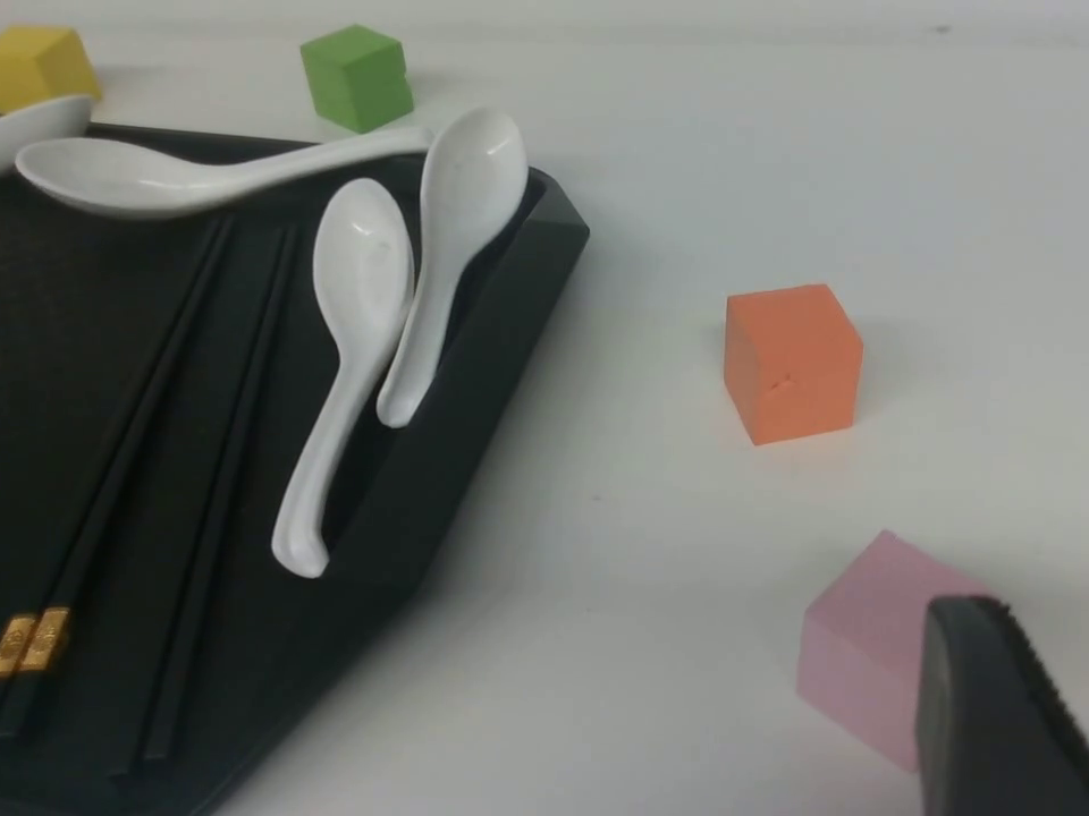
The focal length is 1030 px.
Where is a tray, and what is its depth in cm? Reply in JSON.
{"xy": [10, 341], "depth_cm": 40.2}
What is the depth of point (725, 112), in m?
0.53
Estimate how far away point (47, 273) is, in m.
0.43
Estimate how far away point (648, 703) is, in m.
0.28
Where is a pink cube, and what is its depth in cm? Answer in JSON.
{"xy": [866, 657], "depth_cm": 24.4}
